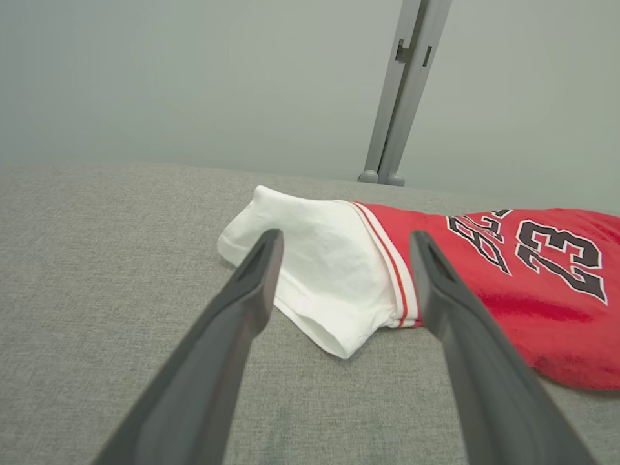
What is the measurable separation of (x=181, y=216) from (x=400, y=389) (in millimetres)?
226

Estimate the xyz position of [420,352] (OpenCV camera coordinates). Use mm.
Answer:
(74, 79, 204)

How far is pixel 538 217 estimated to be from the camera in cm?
32.1

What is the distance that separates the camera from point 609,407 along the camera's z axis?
18.3 cm

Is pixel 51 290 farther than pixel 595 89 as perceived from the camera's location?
No

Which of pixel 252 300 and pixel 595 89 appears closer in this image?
pixel 252 300

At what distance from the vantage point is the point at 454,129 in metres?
0.627

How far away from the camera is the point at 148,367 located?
0.185 meters

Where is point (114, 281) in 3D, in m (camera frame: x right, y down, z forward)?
(-0.135, 0.034, 0.228)

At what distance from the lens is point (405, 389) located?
0.611 ft

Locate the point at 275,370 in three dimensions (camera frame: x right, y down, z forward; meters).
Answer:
(-0.020, 0.082, 0.190)

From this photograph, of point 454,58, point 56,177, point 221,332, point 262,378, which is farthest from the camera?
point 454,58

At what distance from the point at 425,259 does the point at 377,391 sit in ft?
0.426

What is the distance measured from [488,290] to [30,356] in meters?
0.291

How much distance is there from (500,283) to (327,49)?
1.569 ft

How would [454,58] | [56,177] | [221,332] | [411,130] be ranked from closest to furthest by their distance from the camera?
1. [221,332]
2. [56,177]
3. [454,58]
4. [411,130]

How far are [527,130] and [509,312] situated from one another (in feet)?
1.962

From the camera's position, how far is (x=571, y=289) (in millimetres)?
239

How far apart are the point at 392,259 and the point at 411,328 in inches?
2.04

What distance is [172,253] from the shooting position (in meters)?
0.253

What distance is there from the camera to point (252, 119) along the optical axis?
60.0cm

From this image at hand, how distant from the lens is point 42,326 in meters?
0.198

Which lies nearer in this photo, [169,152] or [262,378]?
[262,378]
